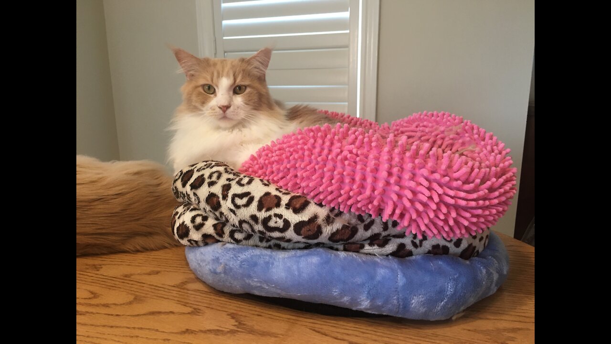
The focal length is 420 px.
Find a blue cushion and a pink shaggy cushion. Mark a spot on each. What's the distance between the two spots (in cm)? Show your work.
Blue cushion: pixel (357, 278), depth ~ 57.1 cm
Pink shaggy cushion: pixel (396, 170), depth ~ 55.6 cm
Gap across the image ~ 15.6 cm
Depth gap = 57.1 - 55.6 = 1.5 cm
Straight-line distance = sqrt(gap across the image**2 + depth gap**2) = sqrt(15.6**2 + 1.5**2) = 15.7 cm
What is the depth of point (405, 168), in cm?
56.1
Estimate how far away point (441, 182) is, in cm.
55.2
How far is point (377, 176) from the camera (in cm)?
56.2
